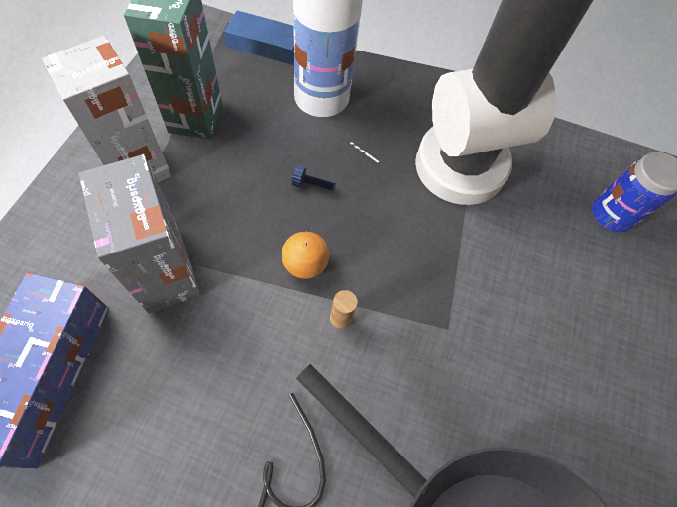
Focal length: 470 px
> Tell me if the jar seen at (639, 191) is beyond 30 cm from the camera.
Yes.
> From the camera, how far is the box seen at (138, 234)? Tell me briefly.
That's 44.4 cm.
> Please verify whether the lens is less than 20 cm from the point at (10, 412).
No.
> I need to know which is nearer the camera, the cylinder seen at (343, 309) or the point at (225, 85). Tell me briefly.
The cylinder seen at (343, 309) is closest.
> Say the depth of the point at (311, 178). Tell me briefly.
The camera is 66.3 cm from the point at (311, 178).
